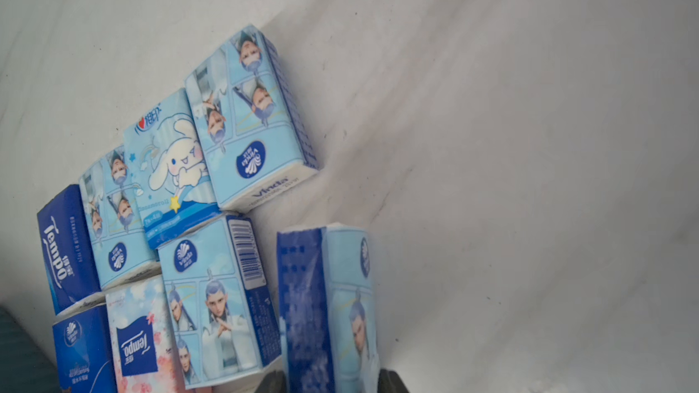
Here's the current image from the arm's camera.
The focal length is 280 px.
Is the gripper located left or right of the box at (213, 271) in the camera view?
Answer:
Right
Considering only straight-line distance, is the blue packet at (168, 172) more than 20 cm from the gripper's fingertips? Answer yes or no.
Answer:
No
In the displayed image, does the box at (213, 271) lie down or up relative to the blue packet?
Answer:
Down
